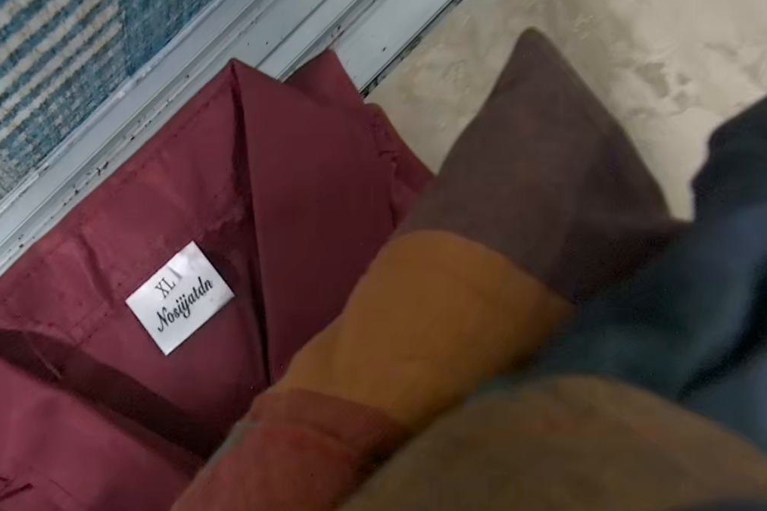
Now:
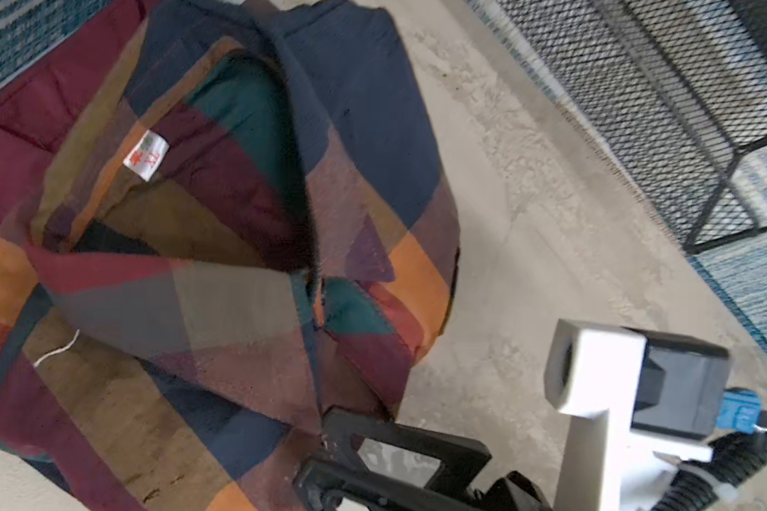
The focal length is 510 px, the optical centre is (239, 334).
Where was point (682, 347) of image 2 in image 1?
moved
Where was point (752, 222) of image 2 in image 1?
out of view
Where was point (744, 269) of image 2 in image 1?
out of view
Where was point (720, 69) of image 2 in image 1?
out of view
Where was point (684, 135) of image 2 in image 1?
out of view
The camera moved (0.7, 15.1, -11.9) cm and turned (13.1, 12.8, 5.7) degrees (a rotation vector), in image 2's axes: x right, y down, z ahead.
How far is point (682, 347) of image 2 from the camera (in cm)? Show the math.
Match in image 1: it moved, so can't triangulate
Estimated depth ~ 16.9 cm
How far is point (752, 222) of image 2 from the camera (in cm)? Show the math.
Match in image 1: out of view, so can't triangulate
Estimated depth ~ 32.3 cm
